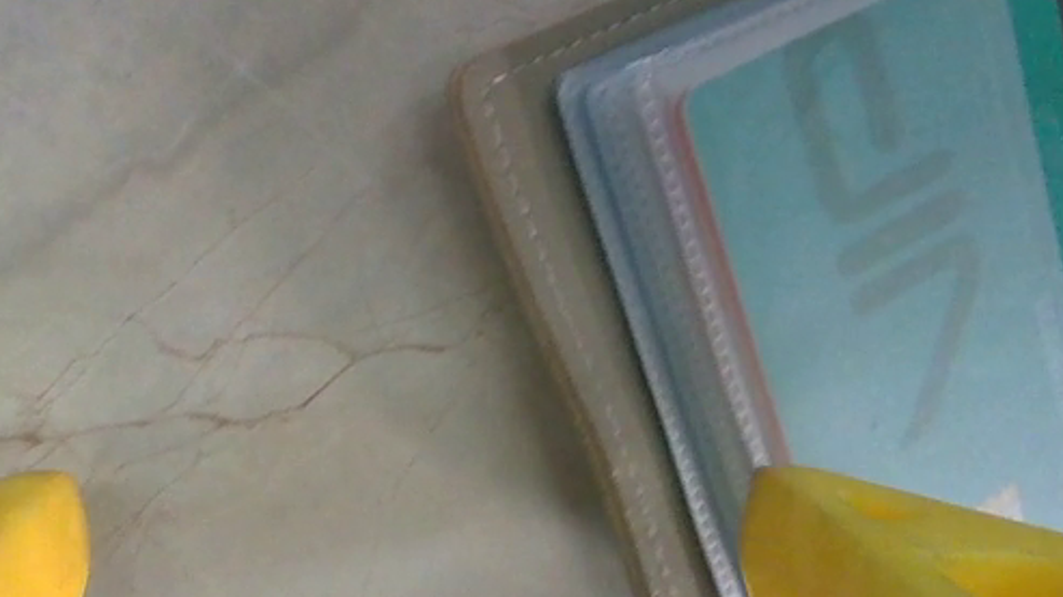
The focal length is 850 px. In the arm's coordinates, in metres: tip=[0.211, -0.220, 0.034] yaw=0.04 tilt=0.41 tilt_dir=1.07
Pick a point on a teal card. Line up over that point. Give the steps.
Teal card: pixel (895, 186)
Where the gripper would land: (380, 448)
Gap right in the picture: about 0.060 m
Gap up in the picture: about 0.035 m
Picture right, in the arm's axes = (cos(yaw), sin(yaw)) = (cos(0.04), sin(0.04)) = (0.999, 0.040)
Picture up, in the arm's axes = (-sin(yaw), cos(yaw)) = (-0.040, 0.999)
Move = gap right * picture right + gap up * picture up = 0.060 * (0.999, 0.040) + 0.035 * (-0.040, 0.999) = (0.059, 0.037) m
Target = tip + move = (0.211, -0.220) + (0.059, 0.037) = (0.270, -0.183) m
Distance to move = sqrt(0.059^2 + 0.037^2) = 0.070 m
Lined up to begin with (within 0.02 m)? 0.070 >= 0.02, so no
